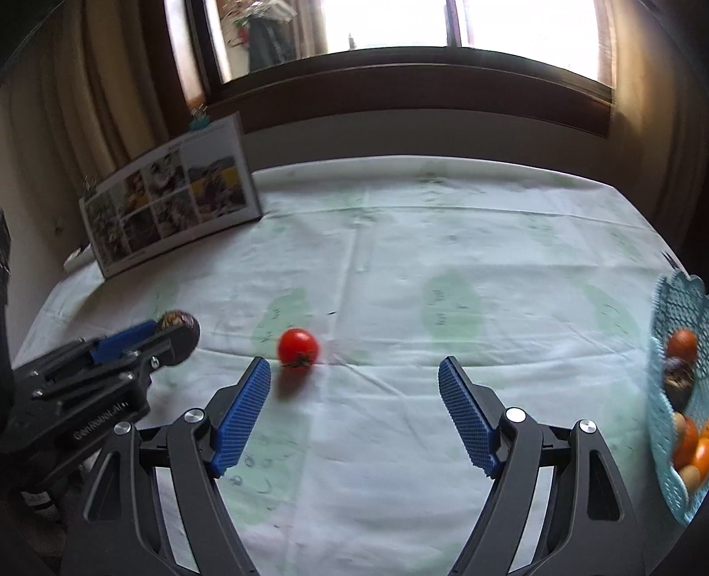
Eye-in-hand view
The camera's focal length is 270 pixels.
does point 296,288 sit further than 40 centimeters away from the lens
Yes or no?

no

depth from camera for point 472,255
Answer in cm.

approximately 21.8 centimeters

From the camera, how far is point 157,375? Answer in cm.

approximately 17.3 centimeters

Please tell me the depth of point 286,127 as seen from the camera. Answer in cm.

approximately 57.4 centimeters

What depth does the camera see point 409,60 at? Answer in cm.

approximately 49.0 centimeters

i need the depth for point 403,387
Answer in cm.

approximately 14.9 centimeters

